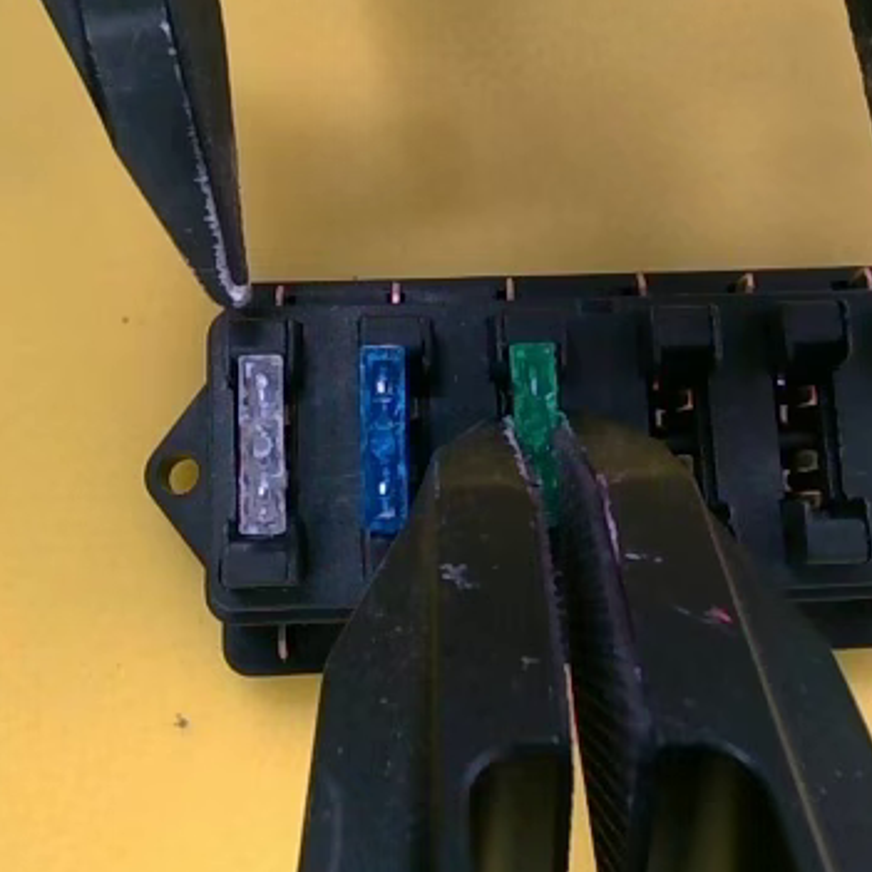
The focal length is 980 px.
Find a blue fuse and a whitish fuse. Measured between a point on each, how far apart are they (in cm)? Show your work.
Blue fuse: pixel (383, 440), depth ≈ 10.4 cm
Whitish fuse: pixel (262, 450), depth ≈ 10.3 cm
Difference across the image ≈ 1.3 cm
Depth difference = 10.4 - 10.3 = 0.1 cm
Total distance = √(difference across the image² + depth difference²) = √(1.3² + 0.1²) = 1.3 cm
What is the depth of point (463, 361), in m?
0.11
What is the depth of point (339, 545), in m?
0.10
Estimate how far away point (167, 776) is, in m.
0.12
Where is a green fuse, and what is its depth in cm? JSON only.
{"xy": [530, 386], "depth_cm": 10.7}
